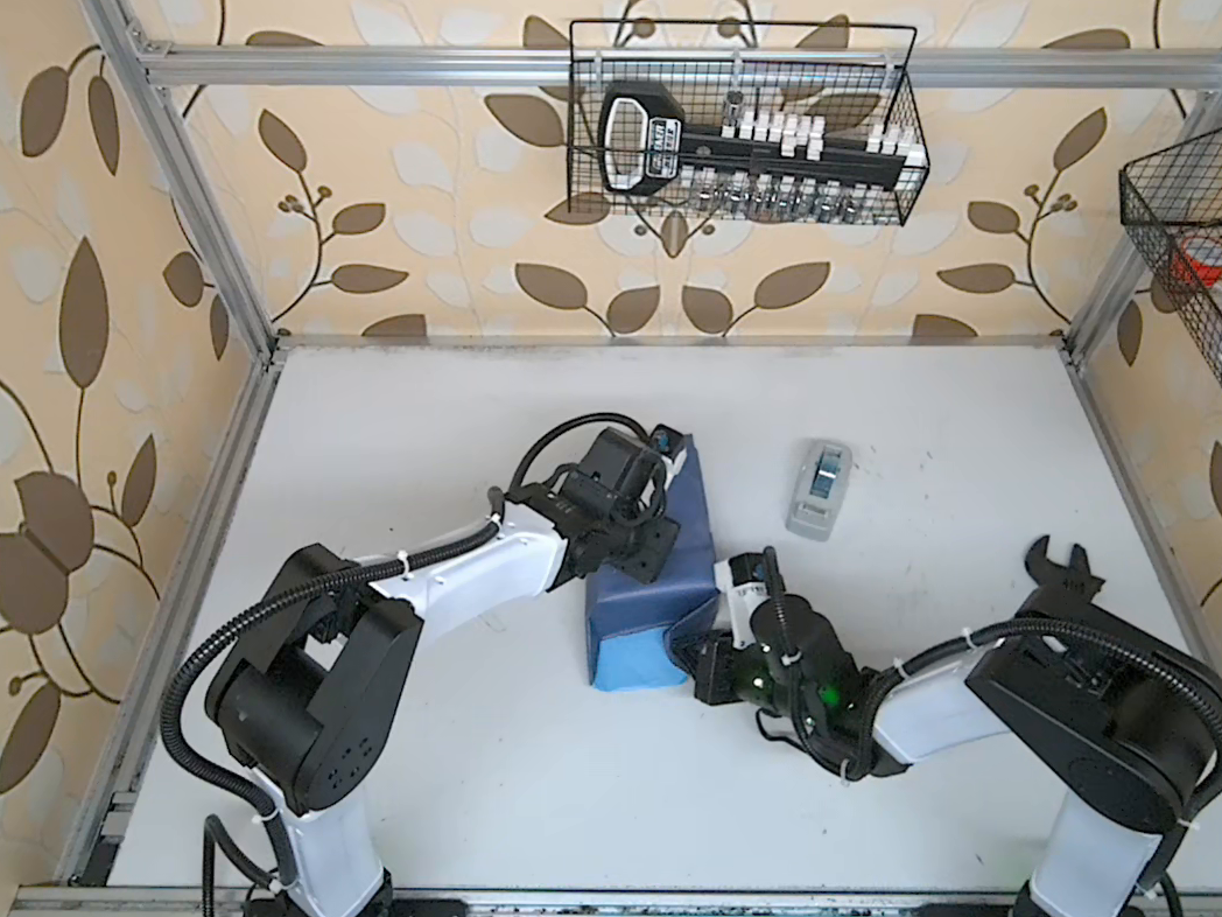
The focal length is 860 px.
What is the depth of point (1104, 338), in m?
1.215
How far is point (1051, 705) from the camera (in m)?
0.495
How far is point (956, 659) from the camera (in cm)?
59.2
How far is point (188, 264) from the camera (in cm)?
109.3
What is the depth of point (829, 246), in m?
1.140
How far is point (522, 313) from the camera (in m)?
1.219
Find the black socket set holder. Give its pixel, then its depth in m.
(757, 159), 0.846 m
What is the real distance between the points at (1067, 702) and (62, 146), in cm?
97.5
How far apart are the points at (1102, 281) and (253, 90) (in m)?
1.107
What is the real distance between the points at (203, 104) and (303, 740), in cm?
80.7
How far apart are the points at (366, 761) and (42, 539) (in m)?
0.509
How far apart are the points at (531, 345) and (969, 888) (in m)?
0.827
